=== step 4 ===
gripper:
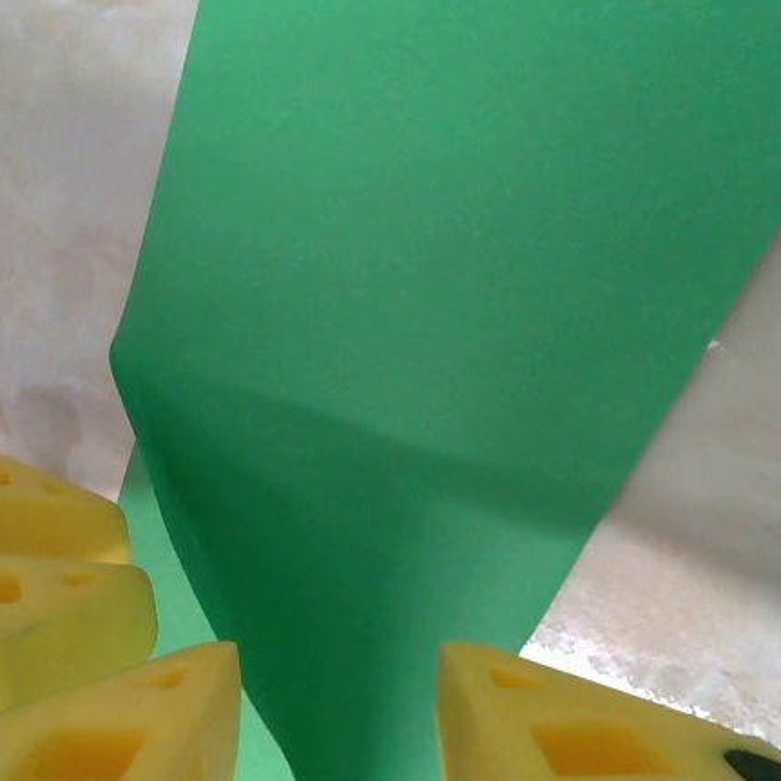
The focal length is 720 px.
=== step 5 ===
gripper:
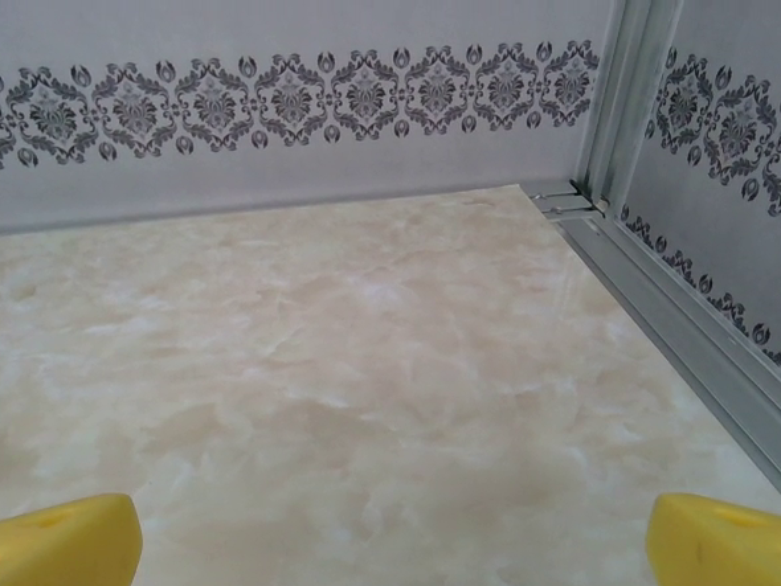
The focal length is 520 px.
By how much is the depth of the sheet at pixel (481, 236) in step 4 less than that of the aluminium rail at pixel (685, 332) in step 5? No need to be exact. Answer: 9 inches
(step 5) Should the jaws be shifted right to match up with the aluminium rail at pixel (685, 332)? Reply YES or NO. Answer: YES
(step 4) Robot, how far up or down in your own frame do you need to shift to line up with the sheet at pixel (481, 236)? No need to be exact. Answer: up 2 inches
